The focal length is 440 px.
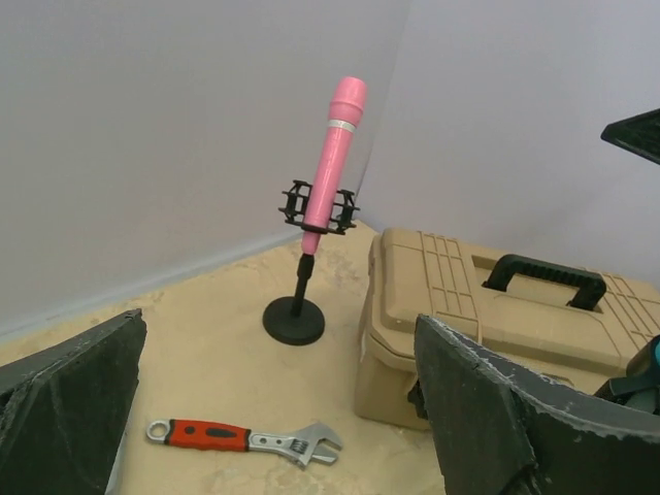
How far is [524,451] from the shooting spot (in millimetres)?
78

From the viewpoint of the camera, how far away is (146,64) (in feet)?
1.954

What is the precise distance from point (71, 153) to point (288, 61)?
0.384 m

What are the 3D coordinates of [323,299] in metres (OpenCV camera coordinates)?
(-0.015, 0.100, 0.848)

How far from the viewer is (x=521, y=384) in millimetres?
90

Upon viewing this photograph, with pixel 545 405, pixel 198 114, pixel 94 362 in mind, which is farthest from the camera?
pixel 198 114

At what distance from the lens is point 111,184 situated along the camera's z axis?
2.127 feet

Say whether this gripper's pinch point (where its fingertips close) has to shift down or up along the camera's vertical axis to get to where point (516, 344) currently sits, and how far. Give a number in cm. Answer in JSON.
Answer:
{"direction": "down", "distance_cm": 8.9}

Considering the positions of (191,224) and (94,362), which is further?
(191,224)

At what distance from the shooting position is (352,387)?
69.2cm

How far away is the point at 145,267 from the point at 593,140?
78.8 cm

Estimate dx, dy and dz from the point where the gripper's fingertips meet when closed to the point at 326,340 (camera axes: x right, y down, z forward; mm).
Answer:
(9, 135, 614)

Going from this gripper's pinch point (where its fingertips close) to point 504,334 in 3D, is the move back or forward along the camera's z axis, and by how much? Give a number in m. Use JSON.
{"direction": "forward", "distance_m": 0.385}

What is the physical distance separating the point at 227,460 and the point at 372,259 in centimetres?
33.8

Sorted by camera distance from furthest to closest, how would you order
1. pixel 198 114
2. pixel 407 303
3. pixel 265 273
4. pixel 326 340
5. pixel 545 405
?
pixel 265 273 → pixel 326 340 → pixel 198 114 → pixel 407 303 → pixel 545 405

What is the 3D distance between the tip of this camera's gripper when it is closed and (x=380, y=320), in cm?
40.8

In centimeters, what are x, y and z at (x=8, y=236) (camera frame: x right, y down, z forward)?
(-44.4, -1.5, 58.0)

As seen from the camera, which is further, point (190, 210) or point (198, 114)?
point (190, 210)

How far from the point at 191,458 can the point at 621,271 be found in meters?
0.733

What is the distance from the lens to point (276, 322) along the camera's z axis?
74.7 centimetres

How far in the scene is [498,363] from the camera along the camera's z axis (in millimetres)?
103

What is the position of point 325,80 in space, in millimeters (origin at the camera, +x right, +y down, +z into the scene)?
(-11, -318, 848)

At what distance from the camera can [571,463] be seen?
6.5 cm

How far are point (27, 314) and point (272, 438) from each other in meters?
0.431

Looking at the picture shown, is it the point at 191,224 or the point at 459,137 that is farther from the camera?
the point at 459,137

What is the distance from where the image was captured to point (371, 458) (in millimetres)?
600

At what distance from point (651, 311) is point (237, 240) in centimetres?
69.9
